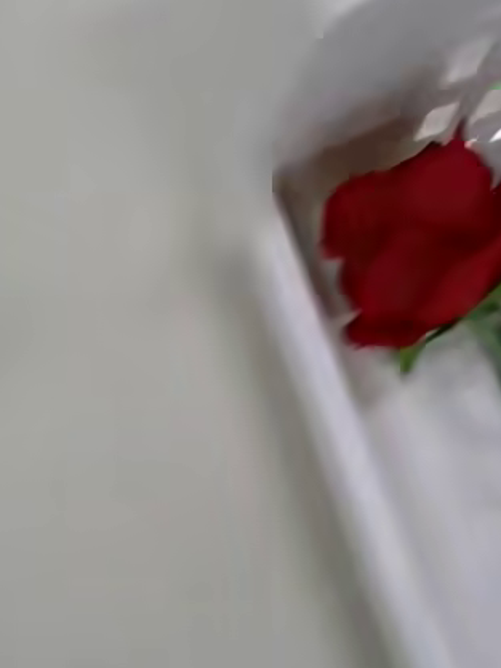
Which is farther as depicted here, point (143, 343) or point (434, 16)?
point (143, 343)

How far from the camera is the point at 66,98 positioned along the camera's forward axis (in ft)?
0.97

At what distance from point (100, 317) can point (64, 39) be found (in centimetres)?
13.0

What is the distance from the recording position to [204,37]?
0.988ft

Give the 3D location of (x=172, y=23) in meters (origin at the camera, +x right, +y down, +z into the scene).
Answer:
(-0.036, -0.142, 0.302)

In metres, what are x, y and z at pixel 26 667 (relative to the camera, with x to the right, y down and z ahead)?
(-0.101, 0.149, 0.265)

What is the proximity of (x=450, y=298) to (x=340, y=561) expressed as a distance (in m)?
0.13

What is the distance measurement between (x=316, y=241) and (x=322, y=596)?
158 mm

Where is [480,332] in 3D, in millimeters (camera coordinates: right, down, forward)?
(101, 0, 279)

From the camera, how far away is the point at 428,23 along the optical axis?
0.675 feet

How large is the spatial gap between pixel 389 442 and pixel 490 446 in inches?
1.74

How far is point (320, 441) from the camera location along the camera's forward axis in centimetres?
27.9

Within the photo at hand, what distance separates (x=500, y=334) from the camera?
0.914 ft

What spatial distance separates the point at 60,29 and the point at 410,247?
195mm

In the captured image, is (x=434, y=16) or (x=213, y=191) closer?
(x=434, y=16)

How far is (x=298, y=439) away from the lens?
0.28 metres

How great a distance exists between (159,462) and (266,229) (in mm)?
111

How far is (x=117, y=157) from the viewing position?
0.29 m

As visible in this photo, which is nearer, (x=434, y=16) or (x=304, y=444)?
(x=434, y=16)

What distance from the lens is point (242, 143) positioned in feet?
0.97

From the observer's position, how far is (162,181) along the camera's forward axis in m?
0.29
